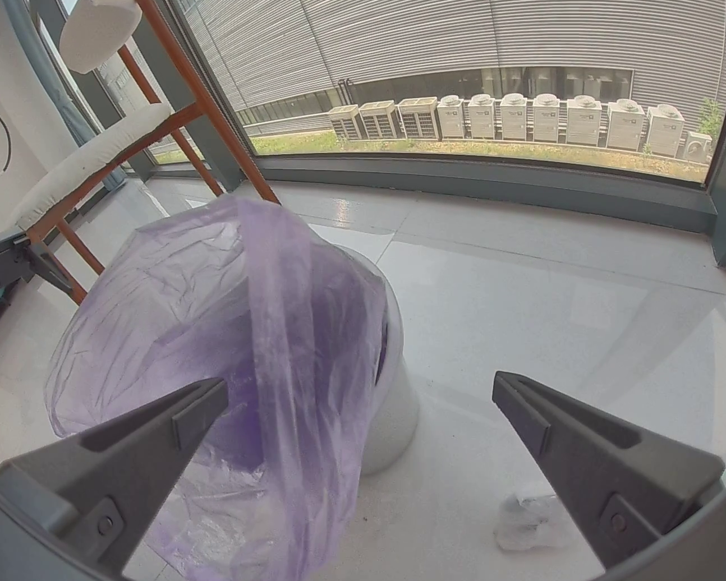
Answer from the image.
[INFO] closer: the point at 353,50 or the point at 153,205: The point at 353,50
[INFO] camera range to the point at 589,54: 31 cm
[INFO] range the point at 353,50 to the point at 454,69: 25 cm
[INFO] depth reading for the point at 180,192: 129 cm
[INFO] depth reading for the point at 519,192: 53 cm
